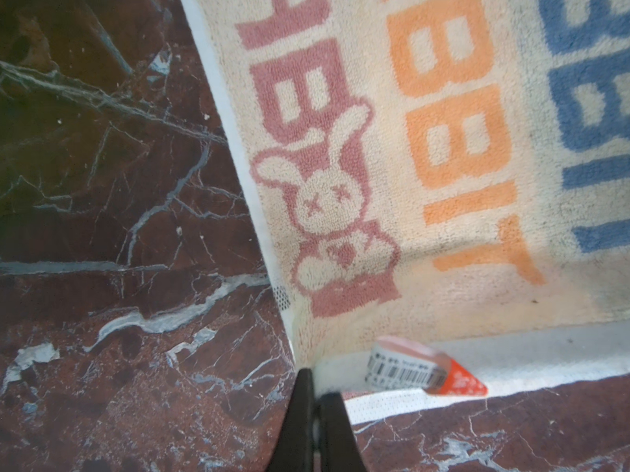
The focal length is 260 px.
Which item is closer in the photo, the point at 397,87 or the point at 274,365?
the point at 397,87

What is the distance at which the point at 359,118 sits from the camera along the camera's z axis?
12.1 centimetres

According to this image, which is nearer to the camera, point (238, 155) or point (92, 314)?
point (238, 155)

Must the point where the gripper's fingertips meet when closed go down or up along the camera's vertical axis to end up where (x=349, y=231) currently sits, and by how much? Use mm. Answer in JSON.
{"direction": "up", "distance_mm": 53}

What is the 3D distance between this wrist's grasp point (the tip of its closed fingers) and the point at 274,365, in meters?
0.066

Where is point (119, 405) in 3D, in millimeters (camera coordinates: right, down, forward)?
(-122, 100, 169)

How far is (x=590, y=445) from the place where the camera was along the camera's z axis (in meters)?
0.138

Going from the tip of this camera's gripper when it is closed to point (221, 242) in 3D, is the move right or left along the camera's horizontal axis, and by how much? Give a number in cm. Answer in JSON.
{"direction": "left", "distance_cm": 5.2}

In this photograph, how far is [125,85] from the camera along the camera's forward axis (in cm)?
13.8

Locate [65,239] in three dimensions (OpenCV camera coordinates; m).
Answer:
(-0.144, 0.002, 0.156)

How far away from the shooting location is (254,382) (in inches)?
6.12

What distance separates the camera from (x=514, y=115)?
11.3 centimetres

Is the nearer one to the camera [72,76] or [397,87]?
[397,87]

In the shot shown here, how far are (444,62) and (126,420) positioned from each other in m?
0.257

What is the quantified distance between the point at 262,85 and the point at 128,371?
174 millimetres

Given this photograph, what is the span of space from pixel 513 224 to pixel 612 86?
6.4 centimetres

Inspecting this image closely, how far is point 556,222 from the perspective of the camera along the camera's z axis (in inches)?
4.58

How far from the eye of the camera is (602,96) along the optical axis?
10.8 cm

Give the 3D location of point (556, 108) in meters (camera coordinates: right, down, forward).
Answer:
(0.103, -0.051, 0.111)

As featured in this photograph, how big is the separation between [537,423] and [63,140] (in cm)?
29.3

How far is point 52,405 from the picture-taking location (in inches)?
6.88

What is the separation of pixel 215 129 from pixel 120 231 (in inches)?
3.05

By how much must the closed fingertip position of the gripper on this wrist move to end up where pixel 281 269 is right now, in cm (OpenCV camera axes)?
(-1.8, -3.5, 4.3)

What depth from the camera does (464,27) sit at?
112 millimetres

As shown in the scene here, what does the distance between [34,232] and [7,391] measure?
10.5 cm
